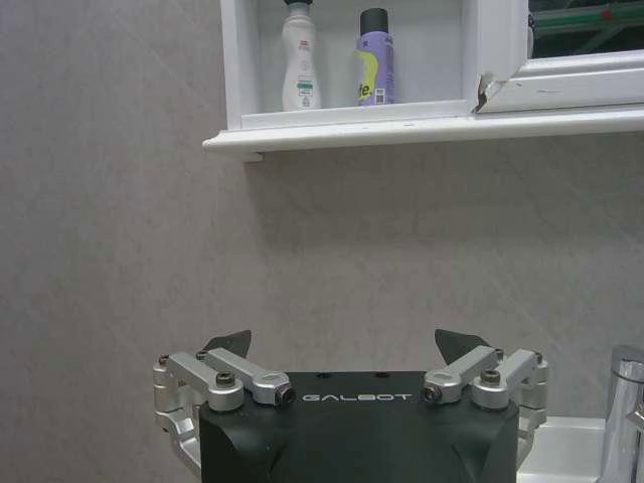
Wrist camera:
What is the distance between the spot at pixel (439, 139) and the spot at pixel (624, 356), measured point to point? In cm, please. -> 32.3 centimeters or so.
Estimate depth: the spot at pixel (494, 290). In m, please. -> Close to 0.526 meters.
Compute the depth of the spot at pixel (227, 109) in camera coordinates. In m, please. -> I'd say 0.455 meters.
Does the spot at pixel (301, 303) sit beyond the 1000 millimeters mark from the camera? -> No
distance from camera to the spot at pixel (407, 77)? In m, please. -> Estimated at 0.518 meters.
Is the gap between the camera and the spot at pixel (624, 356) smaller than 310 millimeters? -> No
